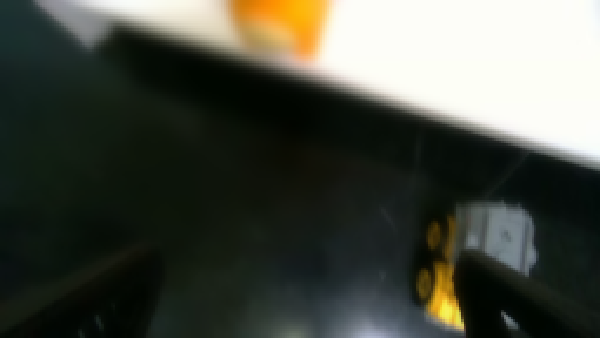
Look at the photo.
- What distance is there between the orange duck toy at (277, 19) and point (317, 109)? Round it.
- ~15 centimeters
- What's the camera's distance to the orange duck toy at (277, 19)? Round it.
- ~18 centimeters
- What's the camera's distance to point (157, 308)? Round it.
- ~28 centimeters
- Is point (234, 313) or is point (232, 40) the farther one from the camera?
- point (234, 313)
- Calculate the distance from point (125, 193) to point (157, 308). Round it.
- ~12 centimeters
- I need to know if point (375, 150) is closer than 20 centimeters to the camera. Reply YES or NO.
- NO
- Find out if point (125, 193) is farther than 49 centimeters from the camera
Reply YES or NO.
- NO
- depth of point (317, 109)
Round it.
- ~32 centimeters
